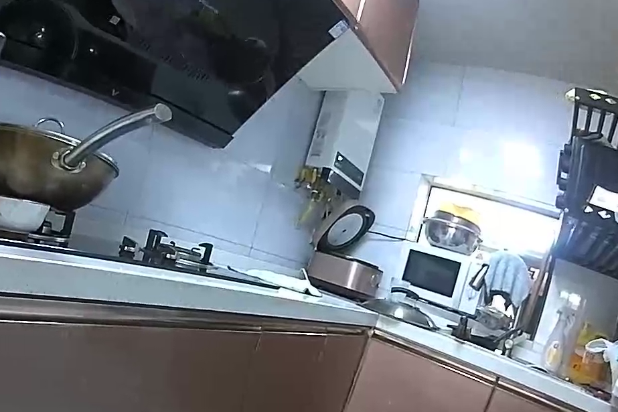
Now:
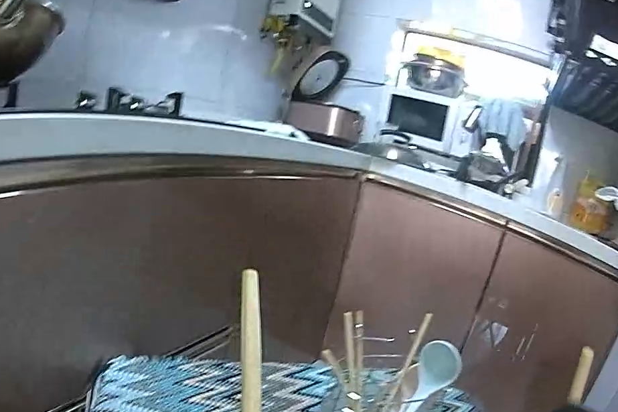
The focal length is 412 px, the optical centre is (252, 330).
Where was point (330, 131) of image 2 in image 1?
[348, 284]
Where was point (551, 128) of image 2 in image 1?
[556, 281]
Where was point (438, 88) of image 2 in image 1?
[453, 245]
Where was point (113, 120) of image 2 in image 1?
[147, 276]
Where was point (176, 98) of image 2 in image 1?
[207, 248]
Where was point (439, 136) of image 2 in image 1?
[450, 292]
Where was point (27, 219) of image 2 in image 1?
[69, 345]
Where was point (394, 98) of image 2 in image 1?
[411, 253]
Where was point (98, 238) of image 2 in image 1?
[121, 369]
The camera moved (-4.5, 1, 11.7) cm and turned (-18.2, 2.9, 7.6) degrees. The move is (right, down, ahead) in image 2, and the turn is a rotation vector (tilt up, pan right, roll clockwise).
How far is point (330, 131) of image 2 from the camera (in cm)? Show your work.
In image 1: (348, 284)
Lens distortion: too large to triangulate
Estimated depth ~ 142.6 cm
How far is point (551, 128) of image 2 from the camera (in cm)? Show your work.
In image 1: (556, 281)
Lens distortion: too large to triangulate
Estimated depth ~ 115.4 cm
